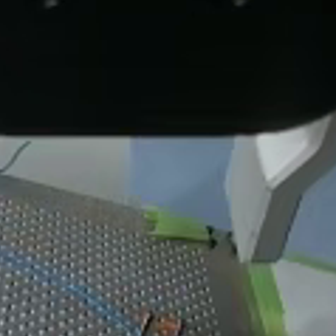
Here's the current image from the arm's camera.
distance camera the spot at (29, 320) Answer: I'd estimate 82.9 centimetres.
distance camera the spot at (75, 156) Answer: I'd estimate 155.4 centimetres.
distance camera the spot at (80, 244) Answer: I'd estimate 98.5 centimetres.
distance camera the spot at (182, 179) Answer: I'd estimate 122.8 centimetres.
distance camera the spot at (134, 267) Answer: I'd estimate 98.0 centimetres.
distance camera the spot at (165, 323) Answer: I'd estimate 90.2 centimetres.
